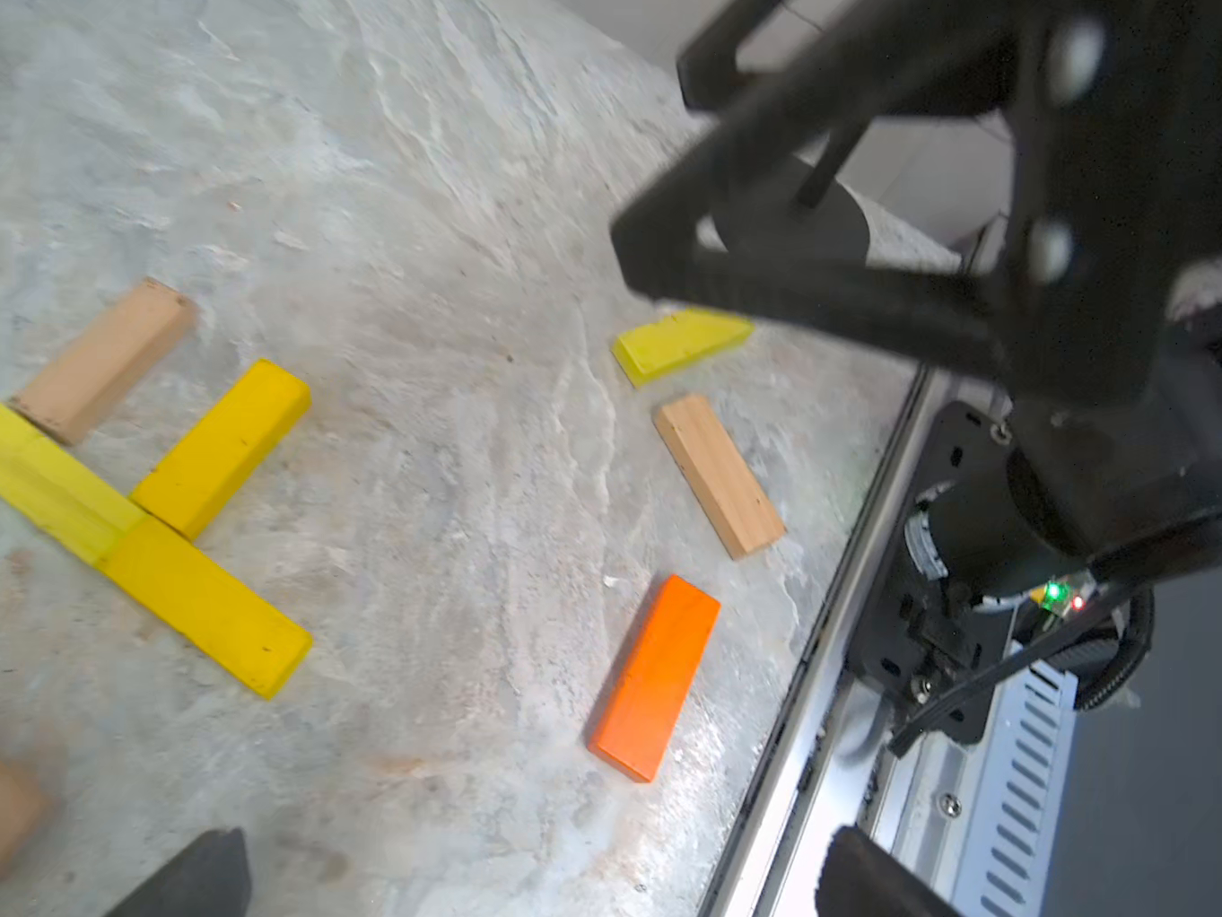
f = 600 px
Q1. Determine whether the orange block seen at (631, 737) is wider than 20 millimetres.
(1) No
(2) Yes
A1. 2

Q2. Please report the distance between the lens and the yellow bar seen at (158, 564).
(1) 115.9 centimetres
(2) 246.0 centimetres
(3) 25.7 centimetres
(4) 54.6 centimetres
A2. 3

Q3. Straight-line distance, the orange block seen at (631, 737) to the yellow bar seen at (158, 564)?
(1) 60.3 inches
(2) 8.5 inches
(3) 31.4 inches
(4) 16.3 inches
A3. 2

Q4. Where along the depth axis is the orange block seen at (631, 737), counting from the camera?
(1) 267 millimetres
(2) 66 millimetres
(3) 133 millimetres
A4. 1

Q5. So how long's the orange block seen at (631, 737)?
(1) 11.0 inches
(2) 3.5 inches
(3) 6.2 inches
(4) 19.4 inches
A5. 2

